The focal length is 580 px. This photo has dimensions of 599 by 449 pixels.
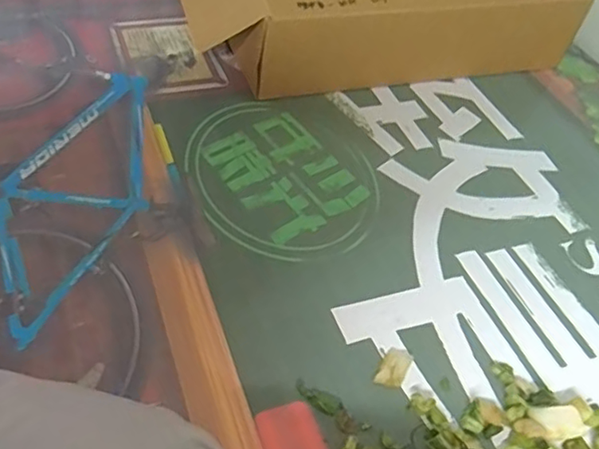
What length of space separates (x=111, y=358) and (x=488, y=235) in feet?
1.00

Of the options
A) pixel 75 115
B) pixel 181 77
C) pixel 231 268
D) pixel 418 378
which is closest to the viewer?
pixel 418 378

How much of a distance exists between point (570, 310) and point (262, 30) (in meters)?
0.34

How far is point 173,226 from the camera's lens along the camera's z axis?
1.452 feet

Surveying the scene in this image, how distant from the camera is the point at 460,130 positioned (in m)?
0.57

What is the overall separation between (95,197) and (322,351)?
21.5cm

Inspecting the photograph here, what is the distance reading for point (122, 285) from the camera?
0.40 meters

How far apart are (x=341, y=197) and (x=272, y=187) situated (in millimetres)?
58

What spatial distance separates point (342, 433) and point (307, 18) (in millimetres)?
355

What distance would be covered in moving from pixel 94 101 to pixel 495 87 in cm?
41.9

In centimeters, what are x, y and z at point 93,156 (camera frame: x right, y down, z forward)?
(-17.4, -5.7, 48.2)

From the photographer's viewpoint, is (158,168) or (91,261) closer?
(91,261)

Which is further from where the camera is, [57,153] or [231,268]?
[57,153]

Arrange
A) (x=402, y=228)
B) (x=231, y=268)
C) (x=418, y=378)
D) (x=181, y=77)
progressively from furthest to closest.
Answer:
1. (x=181, y=77)
2. (x=402, y=228)
3. (x=231, y=268)
4. (x=418, y=378)

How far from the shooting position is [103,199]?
1.474 feet

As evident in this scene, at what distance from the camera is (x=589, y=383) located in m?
0.40

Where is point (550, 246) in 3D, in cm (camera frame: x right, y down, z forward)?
(20.1, 1.8, 47.8)

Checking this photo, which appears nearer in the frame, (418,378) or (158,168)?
(418,378)

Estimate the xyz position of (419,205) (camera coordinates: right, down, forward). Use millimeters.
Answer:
(100, -16, 494)

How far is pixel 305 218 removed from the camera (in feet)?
1.53

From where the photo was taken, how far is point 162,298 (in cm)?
39.4

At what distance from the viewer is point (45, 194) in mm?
449

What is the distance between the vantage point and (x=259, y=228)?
452 millimetres
